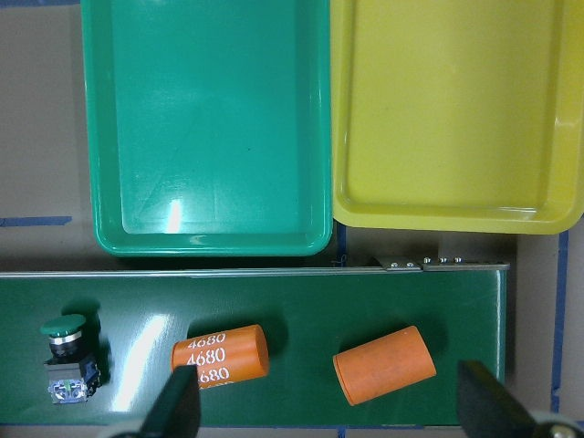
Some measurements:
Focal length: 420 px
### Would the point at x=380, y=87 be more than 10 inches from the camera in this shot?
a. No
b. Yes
b.

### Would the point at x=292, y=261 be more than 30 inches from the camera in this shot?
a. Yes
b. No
b.

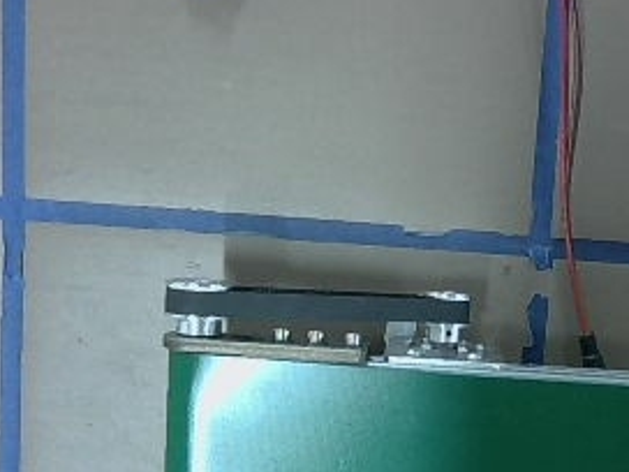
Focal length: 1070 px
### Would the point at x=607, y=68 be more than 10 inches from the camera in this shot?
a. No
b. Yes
b.

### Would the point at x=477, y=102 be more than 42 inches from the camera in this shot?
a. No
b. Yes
a.

